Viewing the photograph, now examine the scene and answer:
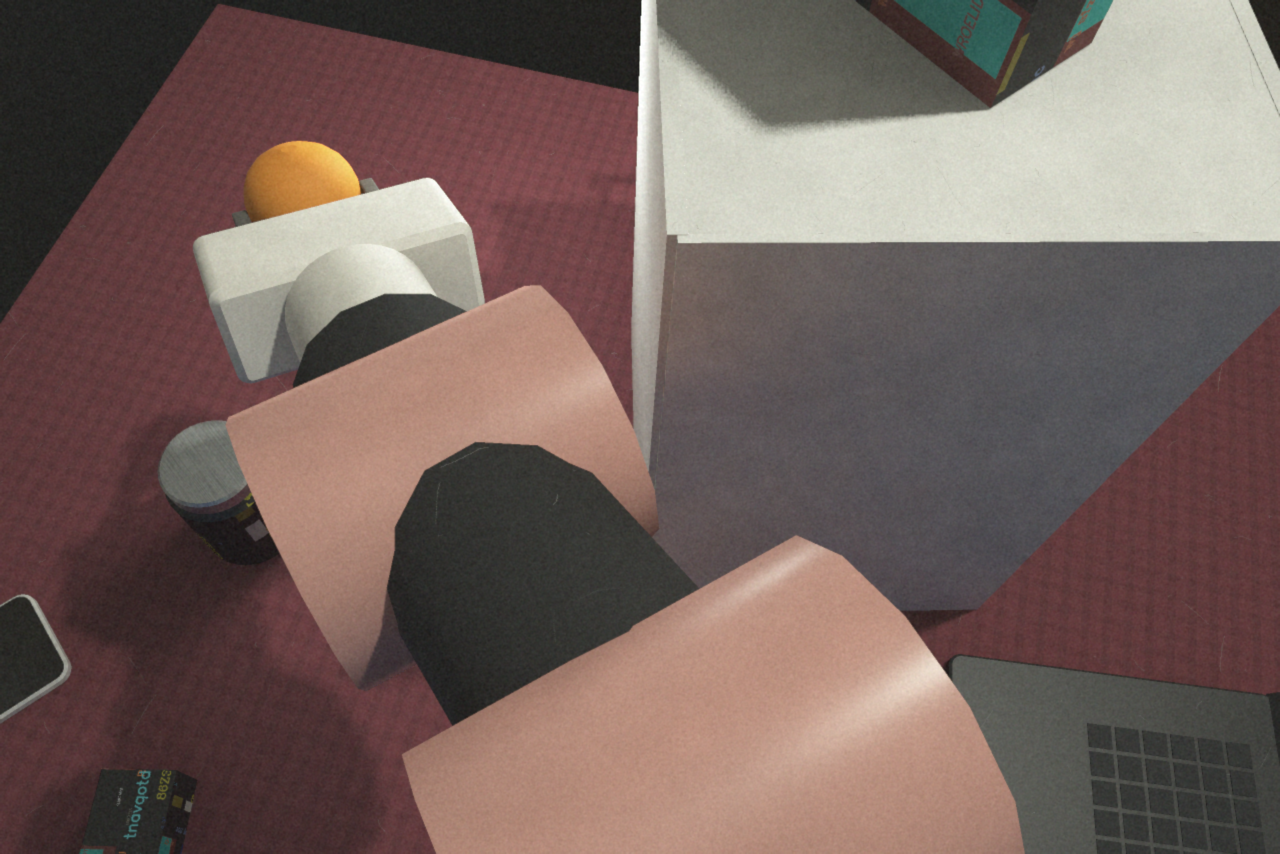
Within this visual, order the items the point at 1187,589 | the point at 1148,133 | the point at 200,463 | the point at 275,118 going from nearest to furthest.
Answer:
the point at 1148,133
the point at 200,463
the point at 1187,589
the point at 275,118

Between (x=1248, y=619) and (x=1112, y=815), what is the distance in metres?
0.198

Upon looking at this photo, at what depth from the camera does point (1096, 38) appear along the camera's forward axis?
431 millimetres

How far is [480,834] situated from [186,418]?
2.279 feet

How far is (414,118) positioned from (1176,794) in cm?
84.4

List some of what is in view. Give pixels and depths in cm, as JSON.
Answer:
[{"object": "jar", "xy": [214, 494], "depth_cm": 67.5}]

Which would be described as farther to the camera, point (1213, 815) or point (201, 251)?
point (1213, 815)

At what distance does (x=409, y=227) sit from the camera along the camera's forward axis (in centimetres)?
47.3

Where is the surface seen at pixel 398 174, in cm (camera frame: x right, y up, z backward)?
(-22.3, 23.3, -94.8)

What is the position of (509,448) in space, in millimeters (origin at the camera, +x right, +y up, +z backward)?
(-42, -7, -329)

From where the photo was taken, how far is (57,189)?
199.7cm

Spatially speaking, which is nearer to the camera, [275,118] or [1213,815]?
[1213,815]

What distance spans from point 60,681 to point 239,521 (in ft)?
0.572

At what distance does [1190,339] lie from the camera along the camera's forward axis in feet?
1.444

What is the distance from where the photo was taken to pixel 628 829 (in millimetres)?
216

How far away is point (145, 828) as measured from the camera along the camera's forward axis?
0.641 m

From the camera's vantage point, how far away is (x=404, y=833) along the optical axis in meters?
0.680

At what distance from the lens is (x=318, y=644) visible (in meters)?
0.738
